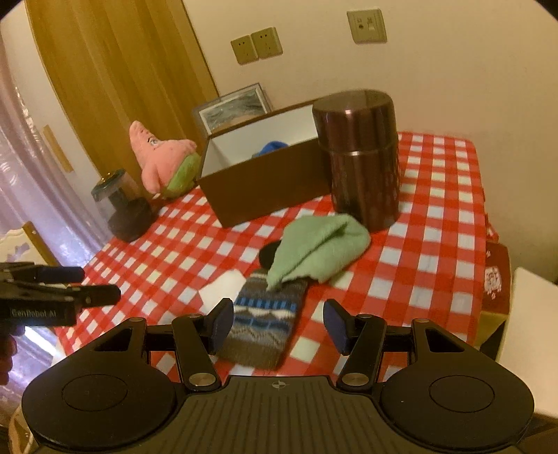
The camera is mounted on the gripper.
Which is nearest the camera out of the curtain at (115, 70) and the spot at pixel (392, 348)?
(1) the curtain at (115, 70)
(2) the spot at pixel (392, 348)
2
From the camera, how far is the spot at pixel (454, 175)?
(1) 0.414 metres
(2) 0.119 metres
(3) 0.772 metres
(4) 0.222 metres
1
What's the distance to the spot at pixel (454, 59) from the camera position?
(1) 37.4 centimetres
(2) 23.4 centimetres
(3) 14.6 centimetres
1
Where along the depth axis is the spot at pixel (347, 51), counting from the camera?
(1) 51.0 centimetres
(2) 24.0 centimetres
1
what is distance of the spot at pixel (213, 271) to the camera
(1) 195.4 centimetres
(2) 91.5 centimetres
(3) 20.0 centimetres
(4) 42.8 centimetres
4
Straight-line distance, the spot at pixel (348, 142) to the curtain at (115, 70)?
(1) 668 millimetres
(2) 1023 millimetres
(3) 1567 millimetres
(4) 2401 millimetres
1
